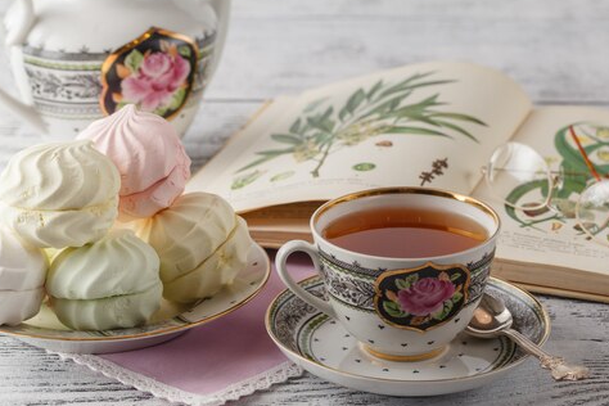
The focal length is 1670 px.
[request] Check whether the width of the teacup @ (398, 267) is under 20 centimeters.
[reply] yep
[request] I'd like the real length of the saucer with gold rim @ (400, 377), please.
[reply] 14.0 centimeters
